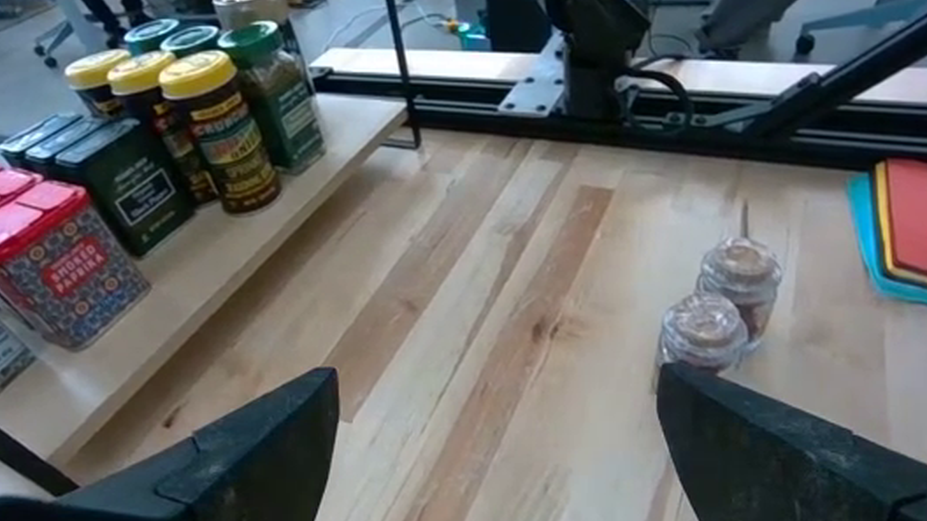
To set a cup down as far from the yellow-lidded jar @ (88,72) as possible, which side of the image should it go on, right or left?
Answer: Right
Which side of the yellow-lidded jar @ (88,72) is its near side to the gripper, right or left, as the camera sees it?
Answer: Right
